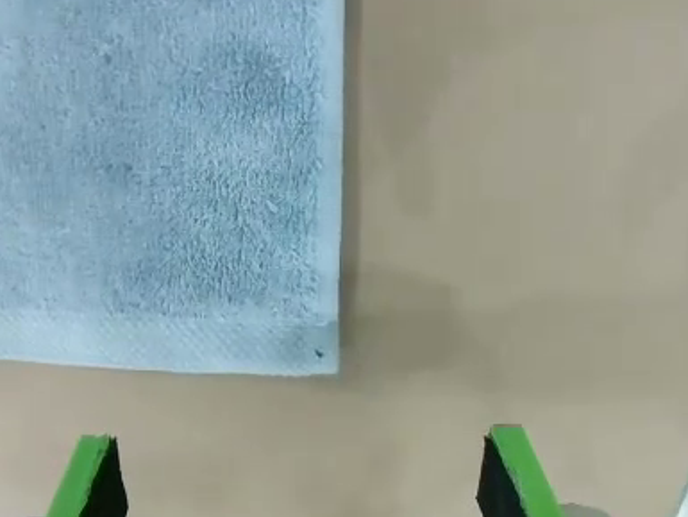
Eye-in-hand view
The range from the camera to the surface at (528, 512) is 4.2 inches.
The camera sees the surface at (344, 505) at a depth of 8.4 inches.
From where the picture was taken, the surface at (540, 74) is about 6.5 inches away.
